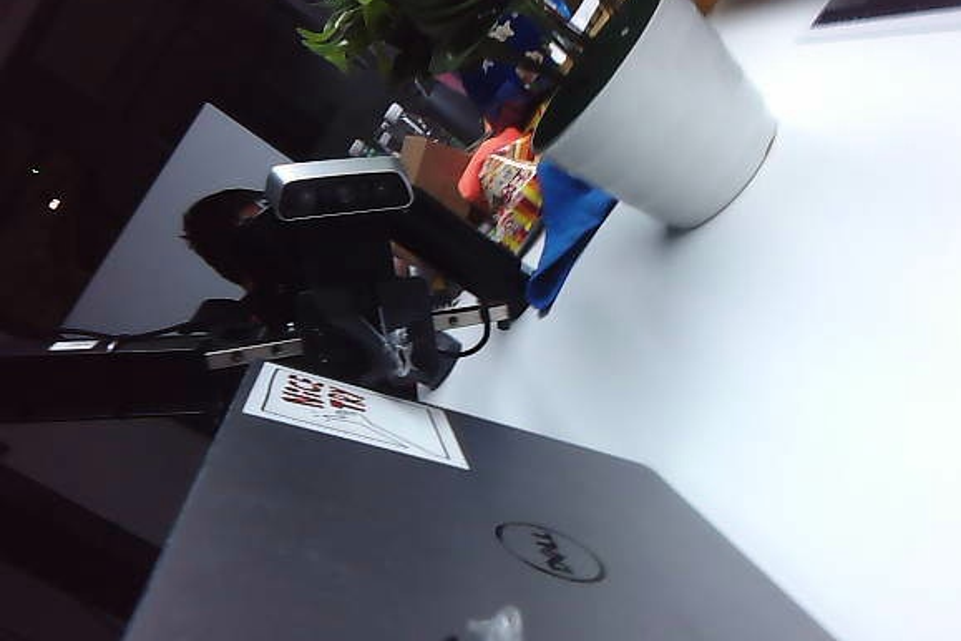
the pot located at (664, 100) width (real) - 15 centimeters.
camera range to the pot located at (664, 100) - 46 centimeters.
